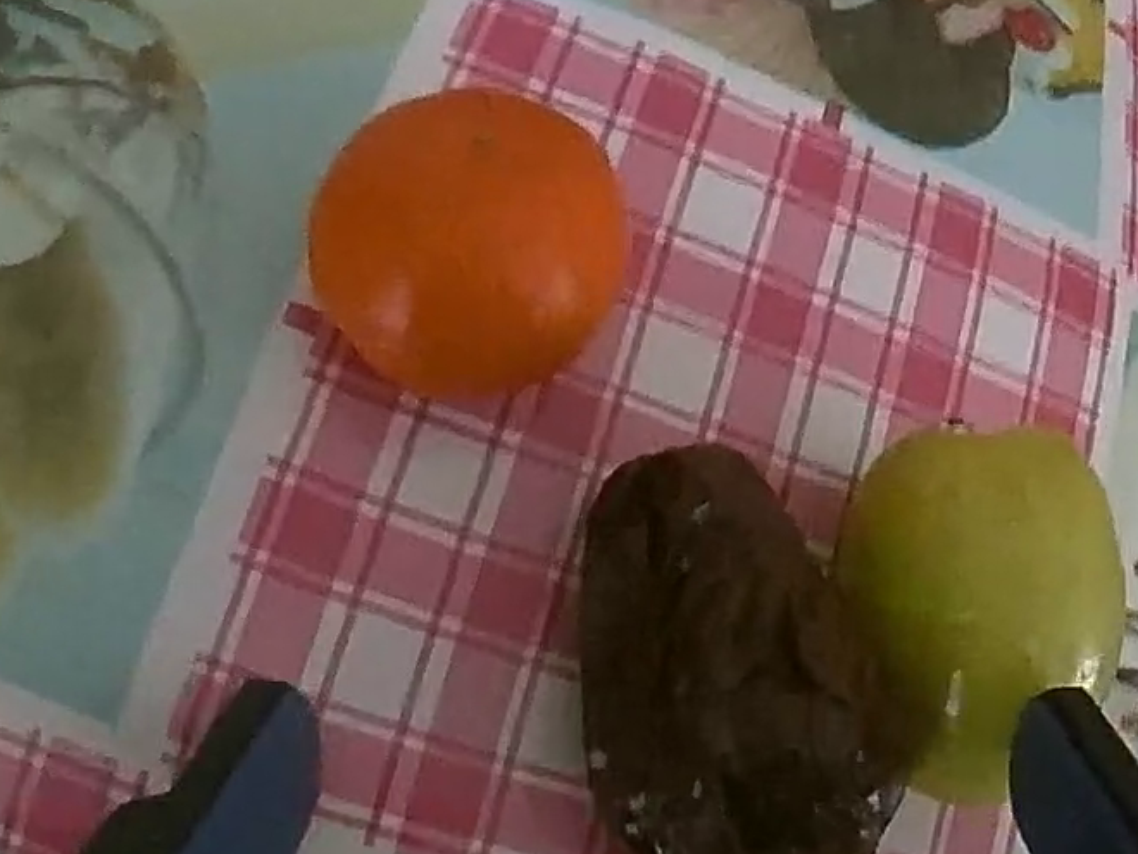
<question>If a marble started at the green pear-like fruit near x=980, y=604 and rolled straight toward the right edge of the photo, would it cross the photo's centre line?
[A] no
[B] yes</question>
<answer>[A] no</answer>
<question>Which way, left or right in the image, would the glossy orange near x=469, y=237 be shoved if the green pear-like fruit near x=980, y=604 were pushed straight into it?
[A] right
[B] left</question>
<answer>[B] left</answer>
